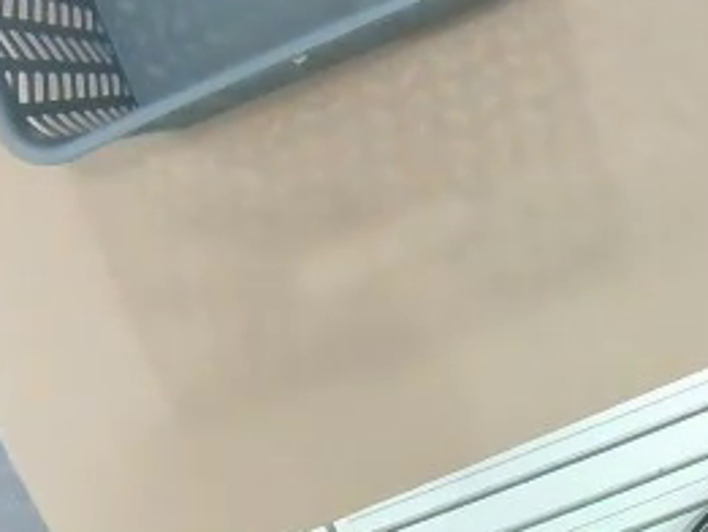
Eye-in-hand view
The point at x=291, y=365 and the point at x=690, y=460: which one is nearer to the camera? The point at x=291, y=365.
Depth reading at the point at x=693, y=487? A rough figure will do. Approx. 580 millimeters.
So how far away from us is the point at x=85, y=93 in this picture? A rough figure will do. Approx. 404 millimeters.
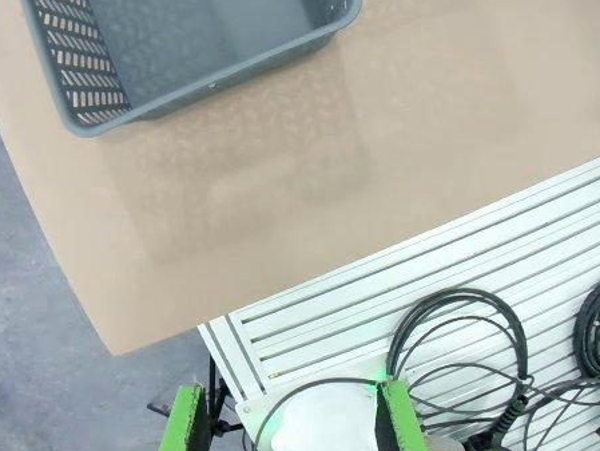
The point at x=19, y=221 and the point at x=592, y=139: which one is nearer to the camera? The point at x=592, y=139.
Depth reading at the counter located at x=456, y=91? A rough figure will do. Approx. 424 millimeters.
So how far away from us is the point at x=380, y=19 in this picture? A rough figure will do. Approx. 412 millimeters.
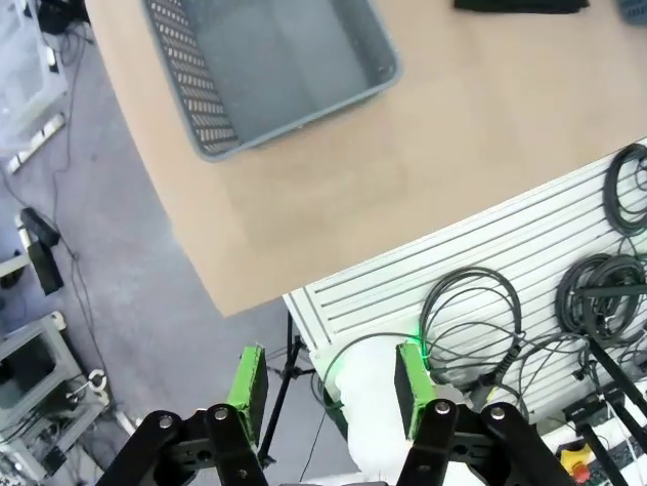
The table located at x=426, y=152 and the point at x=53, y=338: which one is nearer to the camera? The table located at x=426, y=152.
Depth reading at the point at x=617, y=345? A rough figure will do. Approx. 637 millimeters.
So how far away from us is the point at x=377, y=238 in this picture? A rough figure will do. Approx. 492 millimeters.
